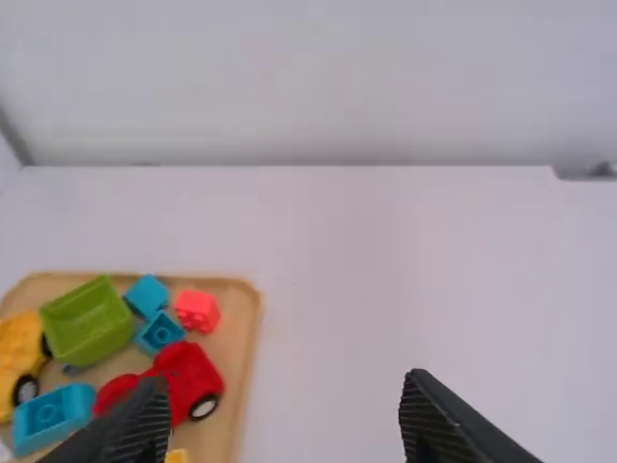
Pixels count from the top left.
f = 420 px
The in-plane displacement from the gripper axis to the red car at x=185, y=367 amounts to 7.8cm left and 16.0cm down.
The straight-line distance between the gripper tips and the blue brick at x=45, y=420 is 30.6cm.
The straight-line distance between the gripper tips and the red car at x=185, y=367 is 25.5cm.
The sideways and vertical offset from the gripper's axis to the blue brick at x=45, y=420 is 18.4cm left and 19.0cm down.
